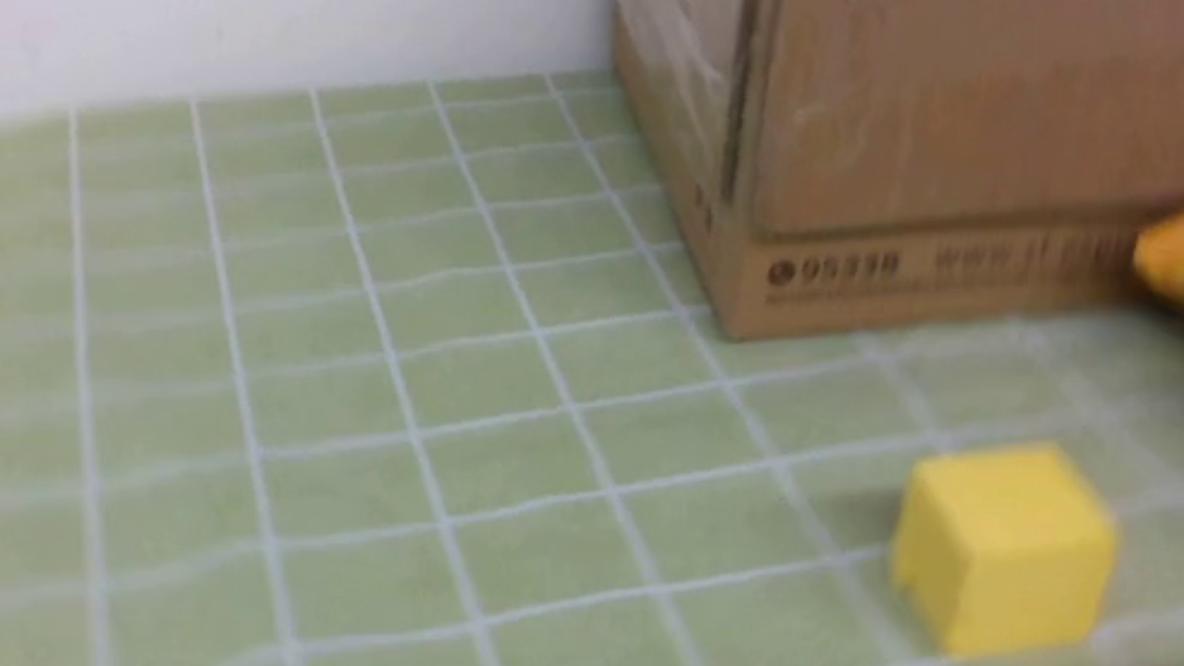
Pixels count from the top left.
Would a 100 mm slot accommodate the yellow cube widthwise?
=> Yes.
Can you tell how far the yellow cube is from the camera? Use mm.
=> About 348 mm.
